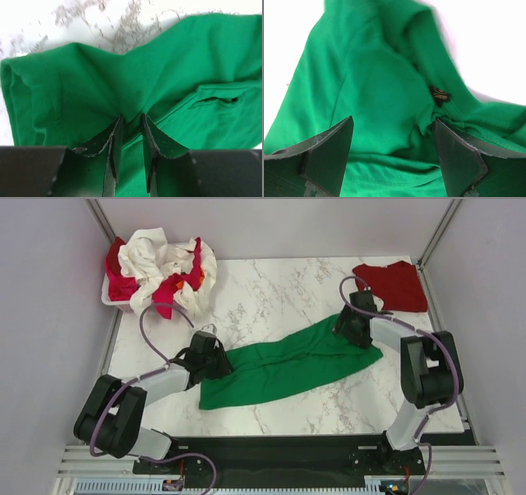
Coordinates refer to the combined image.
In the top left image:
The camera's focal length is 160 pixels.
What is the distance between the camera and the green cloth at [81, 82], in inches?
Approx. 5 inches

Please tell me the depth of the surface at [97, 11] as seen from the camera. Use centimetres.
Approx. 12 centimetres

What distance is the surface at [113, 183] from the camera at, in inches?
Approx. 4 inches

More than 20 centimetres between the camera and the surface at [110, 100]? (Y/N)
N

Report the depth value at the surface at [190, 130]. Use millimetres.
Approx. 184 millimetres

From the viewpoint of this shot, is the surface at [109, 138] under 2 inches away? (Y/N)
N

